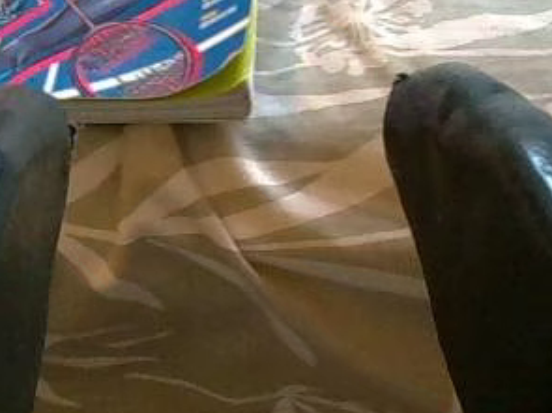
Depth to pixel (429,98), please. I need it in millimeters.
90 millimeters from the camera.

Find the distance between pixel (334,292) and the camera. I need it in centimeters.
Close to 29.9 centimeters.

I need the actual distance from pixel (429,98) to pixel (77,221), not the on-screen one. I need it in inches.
Roughly 8.4 inches.

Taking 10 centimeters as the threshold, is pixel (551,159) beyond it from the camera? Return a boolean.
false

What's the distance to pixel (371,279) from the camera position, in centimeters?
The camera is 29.5 centimeters from pixel (371,279).

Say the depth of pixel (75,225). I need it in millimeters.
Maybe 281 millimeters.

